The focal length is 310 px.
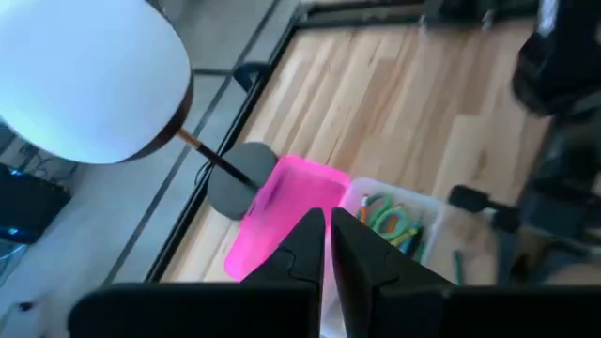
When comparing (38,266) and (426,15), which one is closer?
(426,15)

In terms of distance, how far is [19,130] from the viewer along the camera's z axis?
0.319 metres

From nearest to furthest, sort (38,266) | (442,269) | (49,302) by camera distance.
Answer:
(442,269), (49,302), (38,266)

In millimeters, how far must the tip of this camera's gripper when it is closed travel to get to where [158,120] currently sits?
290

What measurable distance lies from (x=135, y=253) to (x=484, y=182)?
2034 millimetres

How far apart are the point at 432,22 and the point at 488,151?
0.960 feet

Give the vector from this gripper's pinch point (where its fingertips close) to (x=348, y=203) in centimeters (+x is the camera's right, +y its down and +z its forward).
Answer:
(6.2, 3.0, 36.8)

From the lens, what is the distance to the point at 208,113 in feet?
7.708

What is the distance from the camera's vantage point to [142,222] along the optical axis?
201.2 cm

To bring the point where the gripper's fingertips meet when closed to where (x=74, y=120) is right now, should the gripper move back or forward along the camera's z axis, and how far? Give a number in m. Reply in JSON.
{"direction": "forward", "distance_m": 0.202}

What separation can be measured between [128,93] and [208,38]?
3.026 m

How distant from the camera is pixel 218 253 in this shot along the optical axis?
545 millimetres

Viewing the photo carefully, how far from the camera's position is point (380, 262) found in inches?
2.62

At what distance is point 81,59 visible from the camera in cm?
30.0

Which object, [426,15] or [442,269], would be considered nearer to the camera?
[442,269]

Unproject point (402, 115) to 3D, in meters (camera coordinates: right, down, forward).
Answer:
(0.171, -0.096, 0.521)

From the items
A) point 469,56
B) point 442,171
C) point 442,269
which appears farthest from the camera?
point 469,56

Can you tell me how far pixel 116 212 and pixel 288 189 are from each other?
2.123 meters

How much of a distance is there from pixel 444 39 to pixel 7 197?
9.859 feet

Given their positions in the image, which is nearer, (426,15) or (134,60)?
(134,60)

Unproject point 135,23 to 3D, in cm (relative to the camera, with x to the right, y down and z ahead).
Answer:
(-17.6, -15.6, 31.7)

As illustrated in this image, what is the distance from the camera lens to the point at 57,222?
2.437m

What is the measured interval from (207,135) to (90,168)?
126.1 centimetres

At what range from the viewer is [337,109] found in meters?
0.590

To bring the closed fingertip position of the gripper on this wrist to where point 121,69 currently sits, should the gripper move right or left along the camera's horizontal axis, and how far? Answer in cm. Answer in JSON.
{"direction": "left", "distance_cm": 19.7}

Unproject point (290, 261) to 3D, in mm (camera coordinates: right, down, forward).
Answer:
(-3, 20, 67)

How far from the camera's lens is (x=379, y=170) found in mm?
491
